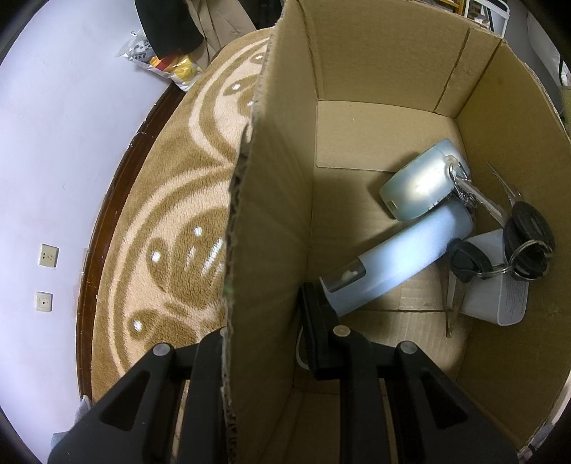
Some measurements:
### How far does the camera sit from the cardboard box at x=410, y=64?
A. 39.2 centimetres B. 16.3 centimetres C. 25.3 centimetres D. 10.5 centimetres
D

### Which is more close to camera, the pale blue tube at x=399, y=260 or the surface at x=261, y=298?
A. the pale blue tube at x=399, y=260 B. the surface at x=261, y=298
B

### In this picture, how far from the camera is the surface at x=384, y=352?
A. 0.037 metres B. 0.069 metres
B

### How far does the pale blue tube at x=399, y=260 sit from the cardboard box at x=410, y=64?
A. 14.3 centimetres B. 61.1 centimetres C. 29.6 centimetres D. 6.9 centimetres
A

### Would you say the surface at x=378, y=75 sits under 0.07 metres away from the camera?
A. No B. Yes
A

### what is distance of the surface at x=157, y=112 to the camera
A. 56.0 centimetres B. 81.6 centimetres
B

